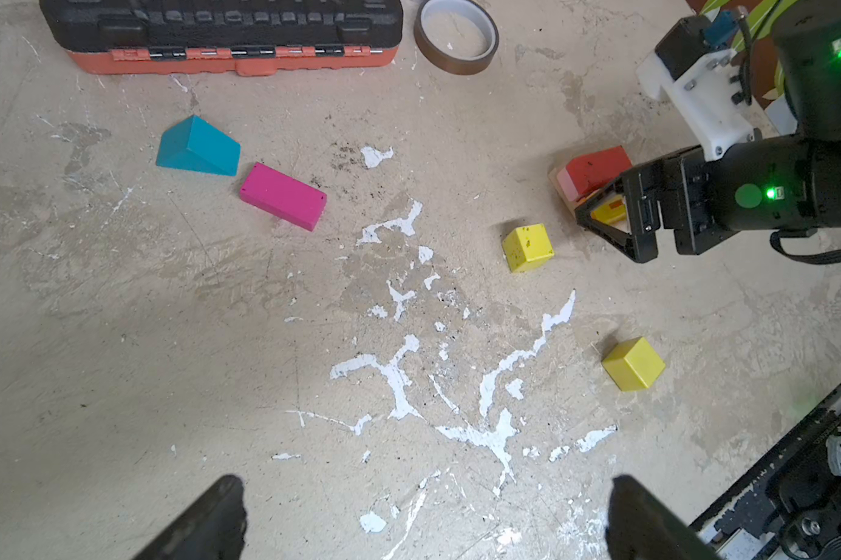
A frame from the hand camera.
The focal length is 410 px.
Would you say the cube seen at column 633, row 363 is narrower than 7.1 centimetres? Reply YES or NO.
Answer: YES
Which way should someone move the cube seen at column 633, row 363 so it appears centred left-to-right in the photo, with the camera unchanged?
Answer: left
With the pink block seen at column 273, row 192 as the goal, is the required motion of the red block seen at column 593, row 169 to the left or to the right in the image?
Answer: left
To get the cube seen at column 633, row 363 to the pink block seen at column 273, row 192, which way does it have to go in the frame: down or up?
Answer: up
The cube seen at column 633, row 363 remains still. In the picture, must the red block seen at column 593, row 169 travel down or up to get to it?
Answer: down
